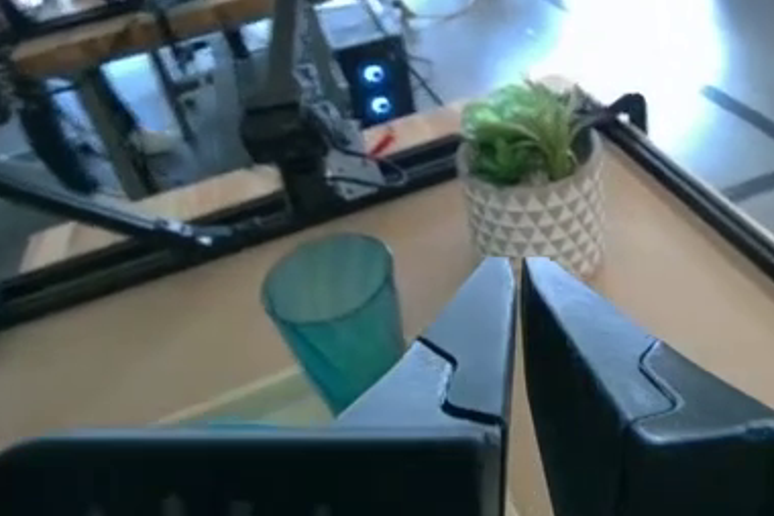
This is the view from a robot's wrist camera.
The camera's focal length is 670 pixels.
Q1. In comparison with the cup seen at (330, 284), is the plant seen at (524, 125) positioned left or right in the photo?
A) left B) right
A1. B

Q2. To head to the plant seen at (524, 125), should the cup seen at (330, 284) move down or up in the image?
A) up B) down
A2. A

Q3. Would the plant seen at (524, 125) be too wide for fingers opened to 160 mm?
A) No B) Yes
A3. A

